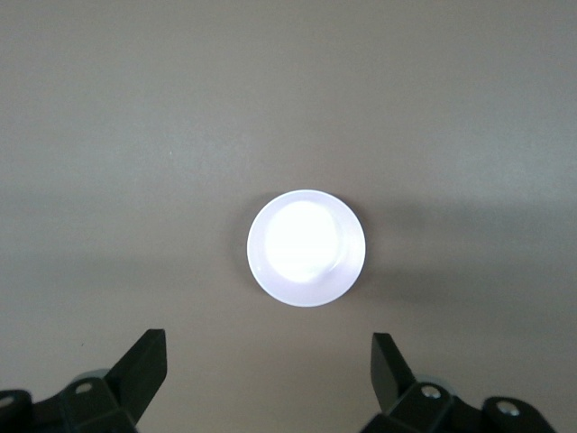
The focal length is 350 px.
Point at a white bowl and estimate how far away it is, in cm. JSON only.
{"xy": [305, 245], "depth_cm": 38.9}
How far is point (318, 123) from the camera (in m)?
0.38
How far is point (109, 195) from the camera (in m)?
0.40
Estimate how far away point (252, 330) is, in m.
0.41
